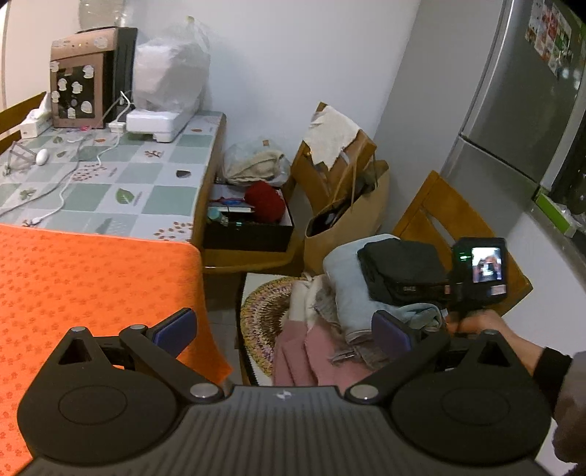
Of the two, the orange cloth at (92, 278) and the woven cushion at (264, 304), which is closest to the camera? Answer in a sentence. Of the orange cloth at (92, 278) and the woven cushion at (264, 304), the shallower in depth is the orange cloth.
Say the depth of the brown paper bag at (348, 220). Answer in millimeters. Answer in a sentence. In camera coordinates, the brown paper bag at (348, 220) has a depth of 732 millimeters.
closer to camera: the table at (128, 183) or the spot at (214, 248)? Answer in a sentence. In this photo, of the table at (128, 183) and the spot at (214, 248), the one closer to the camera is the table at (128, 183).
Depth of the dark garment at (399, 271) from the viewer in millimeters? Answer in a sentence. From the viewpoint of this photo, the dark garment at (399, 271) is 534 millimeters away.
